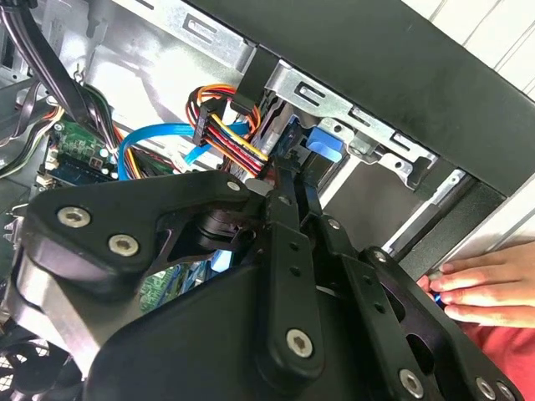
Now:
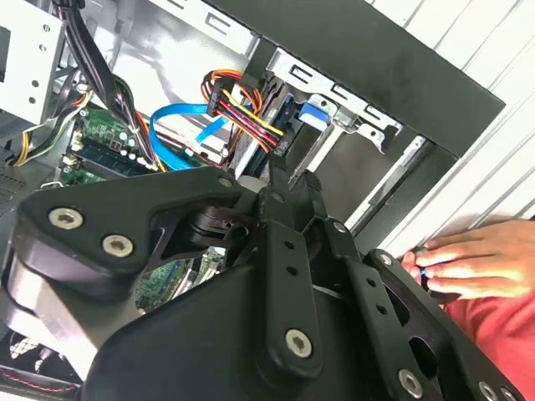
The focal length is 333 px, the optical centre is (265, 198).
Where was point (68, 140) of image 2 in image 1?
[43, 157]
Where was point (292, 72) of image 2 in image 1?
[299, 91]
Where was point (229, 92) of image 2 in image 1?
[219, 117]
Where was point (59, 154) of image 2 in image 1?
[34, 171]
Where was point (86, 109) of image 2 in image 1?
[61, 123]
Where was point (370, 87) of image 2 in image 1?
[400, 112]
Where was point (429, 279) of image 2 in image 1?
[446, 306]
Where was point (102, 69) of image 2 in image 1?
[64, 83]
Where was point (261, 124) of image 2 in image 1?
[257, 156]
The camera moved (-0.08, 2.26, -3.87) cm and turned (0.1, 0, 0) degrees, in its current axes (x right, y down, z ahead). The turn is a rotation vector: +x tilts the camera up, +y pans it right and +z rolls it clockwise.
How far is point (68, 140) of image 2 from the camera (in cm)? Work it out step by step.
Same point in image 1: (43, 157)
Lens distortion: small
With the camera's turn undone = (43, 157) rotated by (-0.1, 0, 0) degrees = (43, 158)
Disparity in x = 43 − 68 = -25 px
Pixels from centre = 43 − 265 = -222 px
Depth = (focal length × move right − pixels from centre × move ahead) ÷ disparity = (333 × (-0.08) − (-222) × (-3.87)) ÷ (-25) = (-26.64 − 859.14) ÷ (-25) = -885.78 ÷ (-25) = 35.4 cm
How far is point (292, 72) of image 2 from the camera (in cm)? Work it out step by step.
Same point in image 1: (299, 91)
Lens distortion: small
With the camera's turn undone = (299, 91) rotated by (-0.1, 0, 0) degrees = (299, 92)
Disparity in y = 92 − 72 = 20 px
Pixels from centre = 92 − 198 = -106 px
Depth = (focal length × move down − pixels from centre × move ahead) ÷ disparity = (333 × 2.26 − (-106) × (-3.87)) ÷ 20 = (752.58 − 410.22) ÷ 20 = 342.36 ÷ 20 = 17.1 cm
